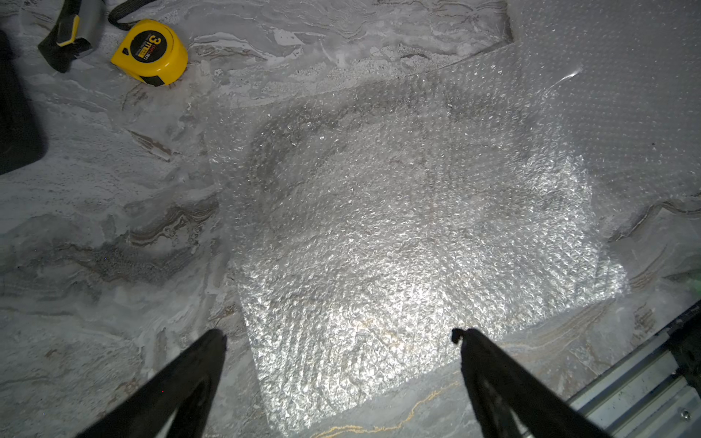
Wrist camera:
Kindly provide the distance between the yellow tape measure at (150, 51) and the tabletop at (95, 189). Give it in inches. ~5.6 in
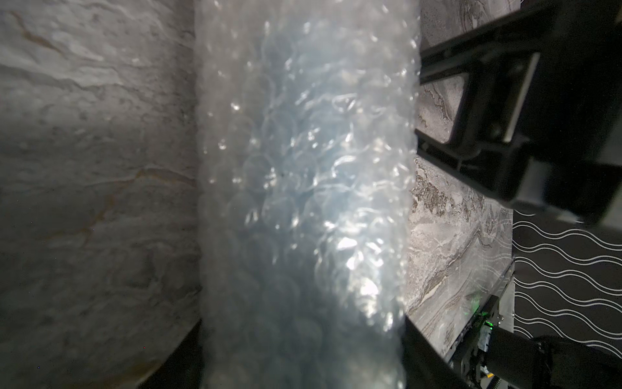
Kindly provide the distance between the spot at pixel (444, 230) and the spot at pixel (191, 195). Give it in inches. ~10.6 in
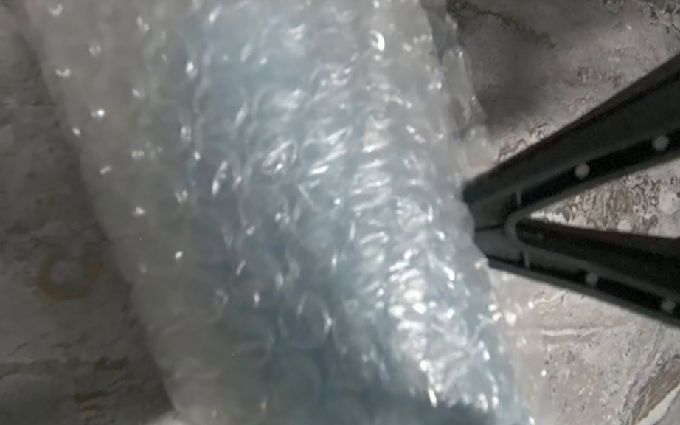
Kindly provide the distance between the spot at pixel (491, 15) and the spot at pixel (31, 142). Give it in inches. ~6.4 in
